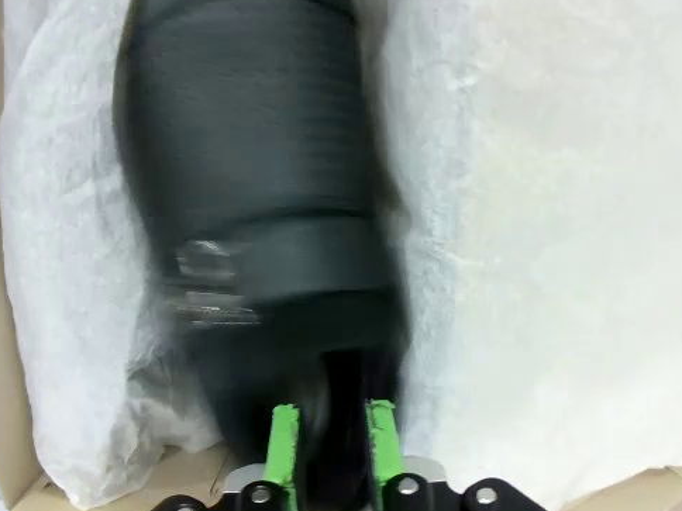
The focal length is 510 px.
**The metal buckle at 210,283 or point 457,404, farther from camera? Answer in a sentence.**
I'd go with point 457,404.

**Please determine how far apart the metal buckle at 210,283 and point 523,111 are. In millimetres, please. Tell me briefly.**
About 100 mm.

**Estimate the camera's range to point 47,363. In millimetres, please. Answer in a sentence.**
It's about 205 mm away.

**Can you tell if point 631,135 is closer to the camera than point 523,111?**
No

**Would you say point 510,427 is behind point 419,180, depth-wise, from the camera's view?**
Yes

